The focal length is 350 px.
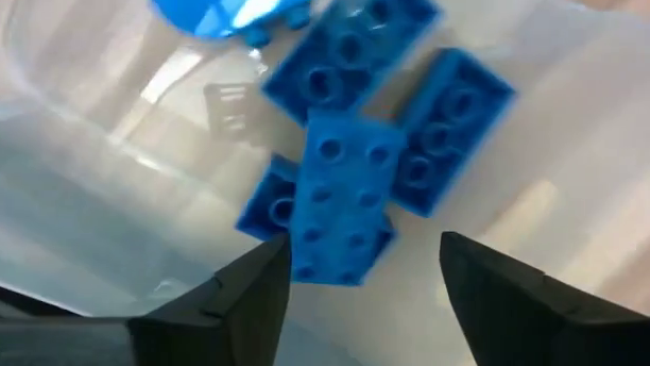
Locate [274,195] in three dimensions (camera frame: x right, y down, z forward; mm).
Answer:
(-21, 5, 143)

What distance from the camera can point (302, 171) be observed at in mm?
116

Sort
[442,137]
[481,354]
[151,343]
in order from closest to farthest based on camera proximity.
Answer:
[151,343], [481,354], [442,137]

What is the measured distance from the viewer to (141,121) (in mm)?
149

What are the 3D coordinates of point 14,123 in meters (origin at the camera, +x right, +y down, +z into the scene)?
(-0.125, -0.024, 0.140)

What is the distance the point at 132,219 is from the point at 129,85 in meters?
0.062

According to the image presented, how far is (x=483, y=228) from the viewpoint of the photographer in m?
0.189

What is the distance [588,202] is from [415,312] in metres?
0.117

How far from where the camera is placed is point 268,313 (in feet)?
0.264

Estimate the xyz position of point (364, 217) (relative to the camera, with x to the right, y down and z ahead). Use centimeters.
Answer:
(1.4, 1.2, 12.2)

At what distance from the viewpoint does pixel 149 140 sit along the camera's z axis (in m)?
0.152

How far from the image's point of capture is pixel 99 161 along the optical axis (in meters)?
0.153

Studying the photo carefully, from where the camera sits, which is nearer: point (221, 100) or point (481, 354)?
point (481, 354)

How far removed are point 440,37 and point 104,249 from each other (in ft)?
0.610

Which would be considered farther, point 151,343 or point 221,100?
point 221,100

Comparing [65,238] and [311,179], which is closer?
[311,179]

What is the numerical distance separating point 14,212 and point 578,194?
0.282 meters

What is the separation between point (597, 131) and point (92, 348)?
22.0 cm

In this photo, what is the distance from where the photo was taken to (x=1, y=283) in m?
0.169

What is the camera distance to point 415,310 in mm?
206

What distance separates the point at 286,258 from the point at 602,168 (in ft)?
0.608

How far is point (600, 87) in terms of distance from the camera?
0.541ft

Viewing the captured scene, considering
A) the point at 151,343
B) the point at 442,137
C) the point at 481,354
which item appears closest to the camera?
the point at 151,343
